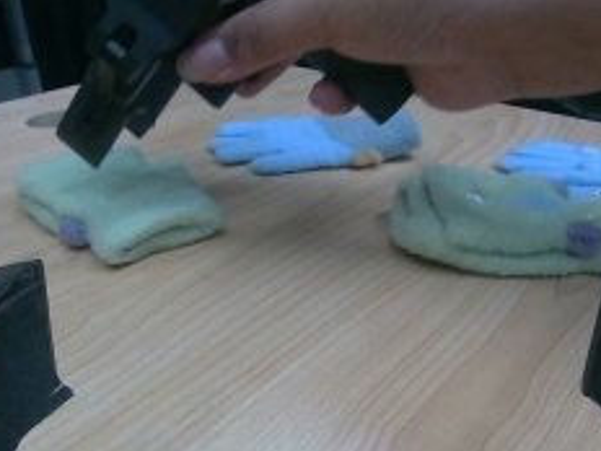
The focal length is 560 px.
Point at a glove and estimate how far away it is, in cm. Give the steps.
Pixel: (288, 143)
Edge pixels: (211, 149), (418, 137)
Size in pixels = √((418 − 211)² + (149 − 137)²) = 207 px
True size ≈ 13.0 cm
Distance from the camera = focal length × true size ÷ size in pixels = 560 × 13.0 ÷ 207 = 35.2 cm
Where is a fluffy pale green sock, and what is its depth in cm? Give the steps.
Pixel: (128, 208)
Edge pixels: (40, 222), (199, 187)
Size in pixels = √((199 − 40)² + (222 − 187)²) = 163 px
True size ≈ 8.1 cm
Distance from the camera = focal length × true size ÷ size in pixels = 560 × 8.1 ÷ 163 = 27.8 cm
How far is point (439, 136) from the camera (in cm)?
38.5
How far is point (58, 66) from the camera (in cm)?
178.6
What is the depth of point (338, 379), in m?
0.19
